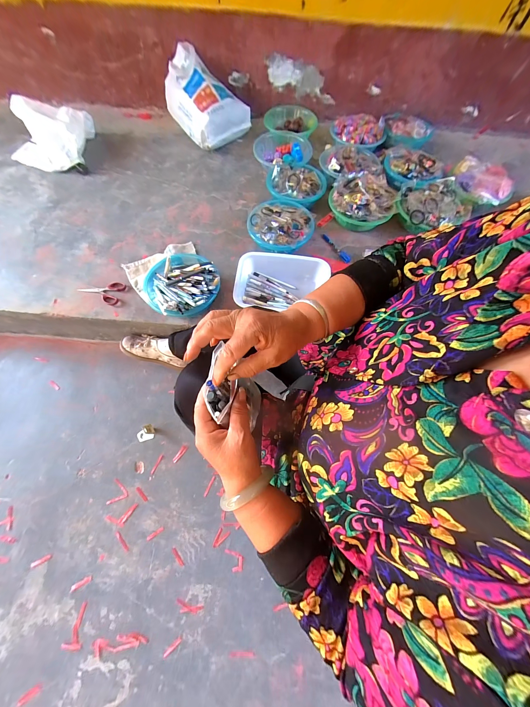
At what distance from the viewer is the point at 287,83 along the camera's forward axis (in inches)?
44.18

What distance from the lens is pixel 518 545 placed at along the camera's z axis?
0.394ft

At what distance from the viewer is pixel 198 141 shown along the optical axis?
111.1 centimetres

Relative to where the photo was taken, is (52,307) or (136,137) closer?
(52,307)

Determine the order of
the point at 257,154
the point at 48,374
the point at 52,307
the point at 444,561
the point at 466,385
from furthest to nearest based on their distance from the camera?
1. the point at 257,154
2. the point at 48,374
3. the point at 52,307
4. the point at 466,385
5. the point at 444,561

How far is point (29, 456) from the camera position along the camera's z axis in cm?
75.9

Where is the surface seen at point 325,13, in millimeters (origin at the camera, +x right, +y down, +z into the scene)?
(258, -1460, 1022)

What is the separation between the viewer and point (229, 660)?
59.1cm

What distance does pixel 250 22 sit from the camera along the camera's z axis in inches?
40.82

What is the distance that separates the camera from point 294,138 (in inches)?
42.31

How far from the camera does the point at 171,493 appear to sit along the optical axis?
73.6cm

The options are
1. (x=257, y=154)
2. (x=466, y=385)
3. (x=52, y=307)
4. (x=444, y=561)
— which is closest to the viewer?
(x=444, y=561)

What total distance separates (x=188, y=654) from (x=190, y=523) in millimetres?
272

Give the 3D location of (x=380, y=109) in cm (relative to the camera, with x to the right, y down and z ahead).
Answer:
(57.1, -120.7, 117.6)

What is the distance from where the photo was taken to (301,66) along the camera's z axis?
1.06 m

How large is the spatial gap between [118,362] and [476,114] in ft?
6.56

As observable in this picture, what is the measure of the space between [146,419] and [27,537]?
426 millimetres

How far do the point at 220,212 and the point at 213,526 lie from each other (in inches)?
44.13

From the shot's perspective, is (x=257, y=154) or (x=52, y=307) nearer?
(x=52, y=307)

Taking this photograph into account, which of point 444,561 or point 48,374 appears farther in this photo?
point 48,374

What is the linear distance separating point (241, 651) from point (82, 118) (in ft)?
6.51

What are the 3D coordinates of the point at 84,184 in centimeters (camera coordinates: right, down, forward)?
(-77.6, -72.5, 102.3)

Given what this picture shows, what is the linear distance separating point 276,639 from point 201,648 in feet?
0.63
